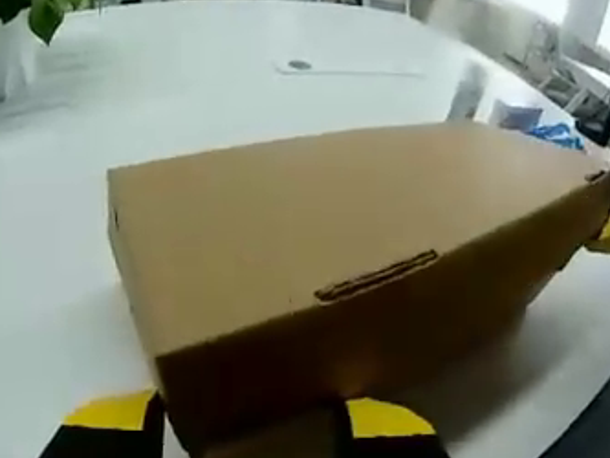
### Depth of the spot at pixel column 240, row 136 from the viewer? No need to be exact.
41 cm.

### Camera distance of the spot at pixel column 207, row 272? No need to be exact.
10 cm.

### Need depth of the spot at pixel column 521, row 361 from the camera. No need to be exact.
25 cm.

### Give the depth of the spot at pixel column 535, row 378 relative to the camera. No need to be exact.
24 cm.

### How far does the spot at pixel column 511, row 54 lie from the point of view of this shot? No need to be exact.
386 cm.

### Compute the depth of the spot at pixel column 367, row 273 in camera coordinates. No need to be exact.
10 cm.

